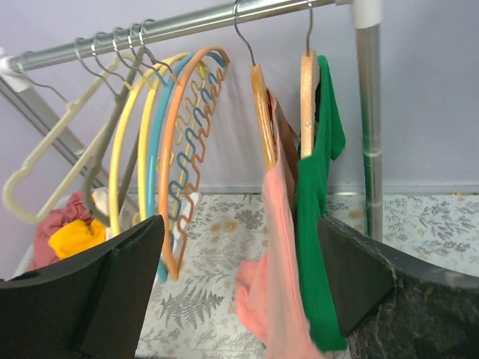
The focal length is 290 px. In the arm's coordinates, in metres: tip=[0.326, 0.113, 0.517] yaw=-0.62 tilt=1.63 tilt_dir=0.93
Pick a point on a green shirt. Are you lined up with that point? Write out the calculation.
Green shirt: pixel (313, 167)
Where the gripper would land, going straight down: (284, 307)
Gap right in the picture ≈ 0.045 m
Gap up in the picture ≈ 0.122 m
Picture right, in the arm's axes = (cos(yaw), sin(yaw)) = (cos(-0.62), sin(-0.62)) = (0.814, -0.581)
Picture up, in the arm's axes = (-sin(yaw), cos(yaw)) = (0.581, 0.814)
Move = gap right × picture right + gap up × picture up = 0.045 × (0.814, -0.581) + 0.122 × (0.581, 0.814) = (0.108, 0.073) m
Target = tip + move = (0.326, 0.113) + (0.108, 0.073) = (0.434, 0.186) m
Distance to move = √(0.108² + 0.073²) = 0.130 m
Lined up (within 0.02 m)? 0.130 ≥ 0.02, so no
